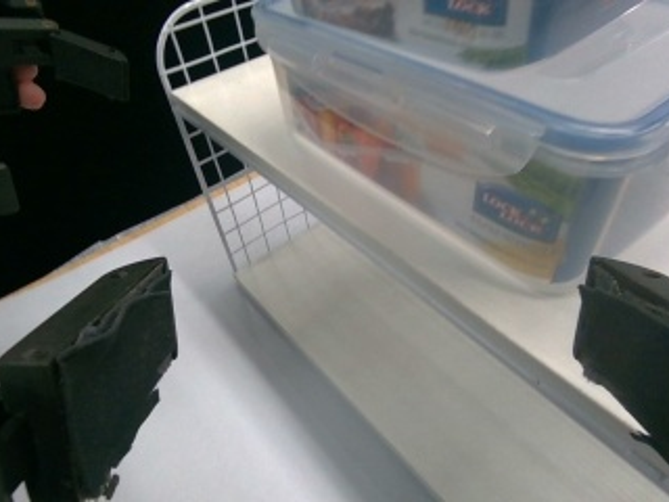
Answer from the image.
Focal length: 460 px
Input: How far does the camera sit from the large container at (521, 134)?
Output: 12.3 cm
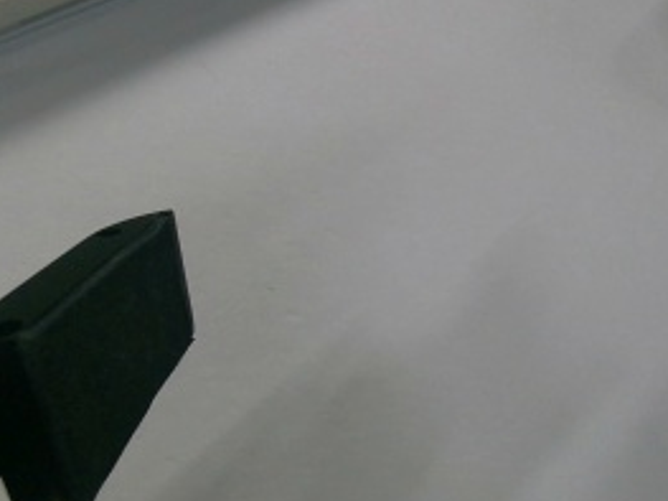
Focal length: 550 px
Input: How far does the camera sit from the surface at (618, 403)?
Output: 13.4 cm
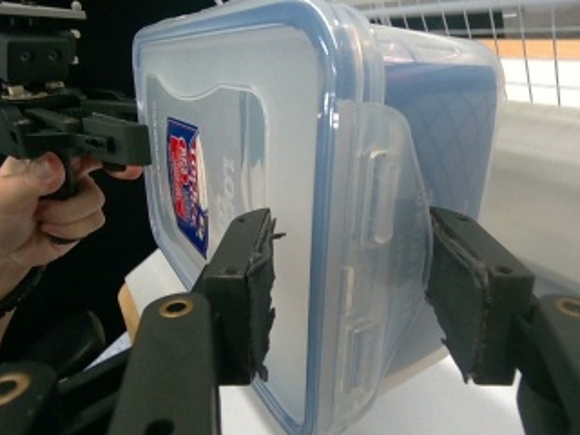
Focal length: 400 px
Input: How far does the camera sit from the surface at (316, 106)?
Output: 8.6 cm
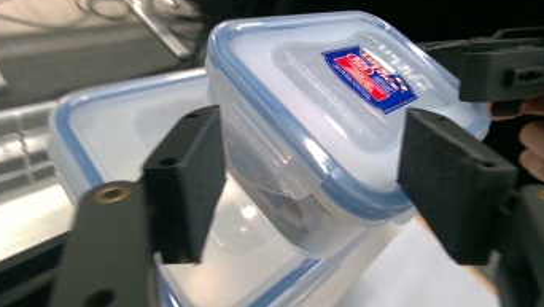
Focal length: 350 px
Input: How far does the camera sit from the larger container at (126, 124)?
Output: 15.8 cm
